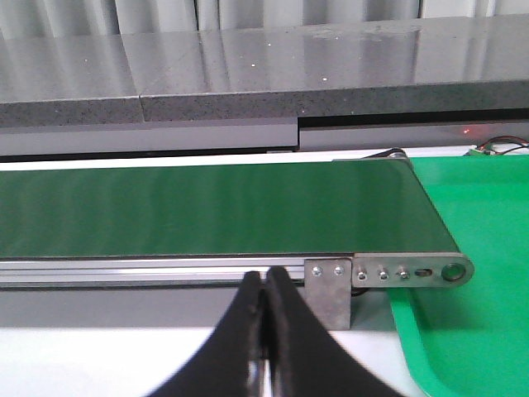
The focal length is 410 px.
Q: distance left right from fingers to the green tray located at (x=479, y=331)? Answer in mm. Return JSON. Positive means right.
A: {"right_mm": 157}
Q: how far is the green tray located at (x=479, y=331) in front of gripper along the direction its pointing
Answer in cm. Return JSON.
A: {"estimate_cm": 15.2}
